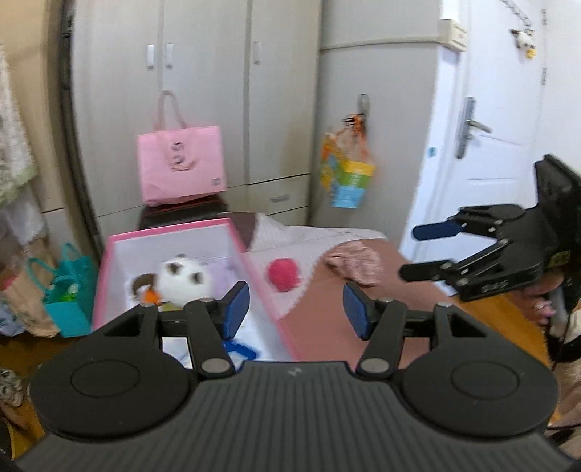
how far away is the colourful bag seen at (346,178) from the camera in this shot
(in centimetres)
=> 93 cm
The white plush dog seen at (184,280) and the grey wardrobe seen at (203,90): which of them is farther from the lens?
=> the grey wardrobe
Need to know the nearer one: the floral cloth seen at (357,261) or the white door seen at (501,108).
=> the floral cloth
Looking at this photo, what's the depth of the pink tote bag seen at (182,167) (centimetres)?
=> 90 cm
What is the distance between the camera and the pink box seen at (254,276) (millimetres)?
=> 331 mm
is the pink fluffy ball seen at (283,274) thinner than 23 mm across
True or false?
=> false
